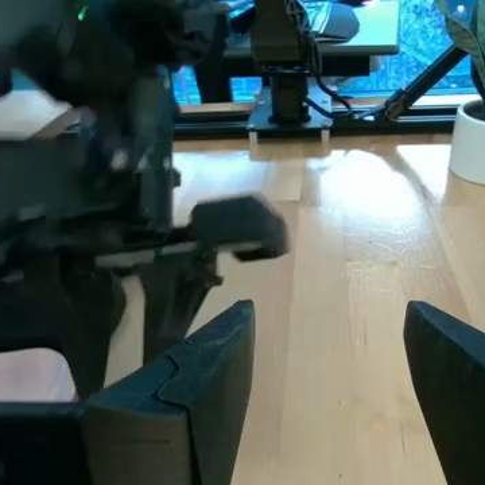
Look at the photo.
In the gripper frame, the pink slide at (23, 376)'s up/down displacement from the approach line is 0.12 meters down.
Looking down the gripper's axis, the fingertips are behind the pink slide at (23, 376) by 0.14 meters.
Seen from the wrist camera, the pink slide at (23, 376) is offset from the fingertips by 0.18 meters to the left.
